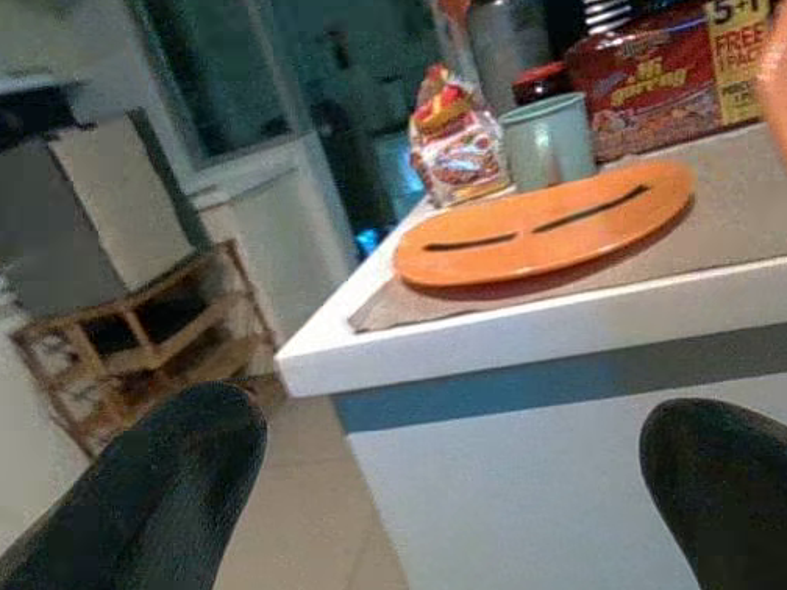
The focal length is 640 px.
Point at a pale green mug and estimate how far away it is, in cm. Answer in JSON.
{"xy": [550, 141], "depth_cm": 54.9}
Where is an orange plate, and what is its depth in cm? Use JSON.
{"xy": [542, 227], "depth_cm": 46.7}
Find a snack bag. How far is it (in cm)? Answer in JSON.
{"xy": [458, 135], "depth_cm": 66.8}
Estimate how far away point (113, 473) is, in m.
0.069
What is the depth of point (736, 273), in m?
0.314
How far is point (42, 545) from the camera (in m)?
0.060
